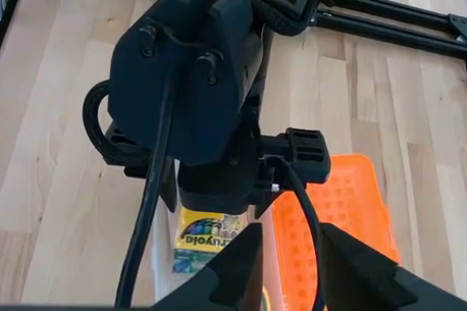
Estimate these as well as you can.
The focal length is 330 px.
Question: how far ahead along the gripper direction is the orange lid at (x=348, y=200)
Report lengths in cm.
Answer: 31.5

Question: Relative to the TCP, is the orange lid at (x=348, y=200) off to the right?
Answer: yes

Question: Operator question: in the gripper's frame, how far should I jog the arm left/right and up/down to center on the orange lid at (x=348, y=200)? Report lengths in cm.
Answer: 11.5 right / 12.2 down

